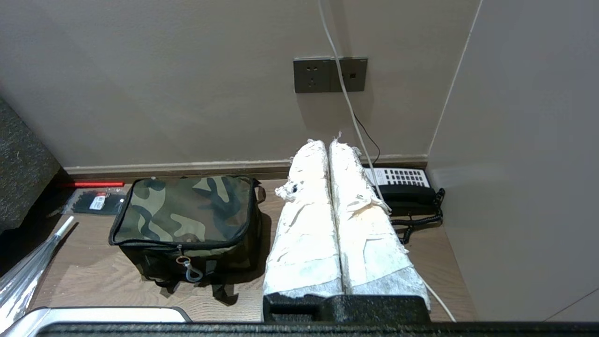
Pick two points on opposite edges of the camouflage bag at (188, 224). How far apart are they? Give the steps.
True size ≈ 27.2 cm
Edges: (175, 283), (200, 178)
Apparent size = √((200 - 175)² + (283 - 178)²) = 108 px
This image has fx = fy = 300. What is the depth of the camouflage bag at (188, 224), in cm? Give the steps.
Depth = focal length · true size / apparent size = 300 · 27.2 / 108 = 75.6 cm
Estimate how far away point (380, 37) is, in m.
0.680
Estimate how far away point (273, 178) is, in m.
0.996
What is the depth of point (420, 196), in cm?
85.4
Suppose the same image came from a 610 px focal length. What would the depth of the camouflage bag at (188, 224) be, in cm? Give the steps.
Depth = focal length · true size / apparent size = 610 · 27.2 / 108 = 153.6 cm
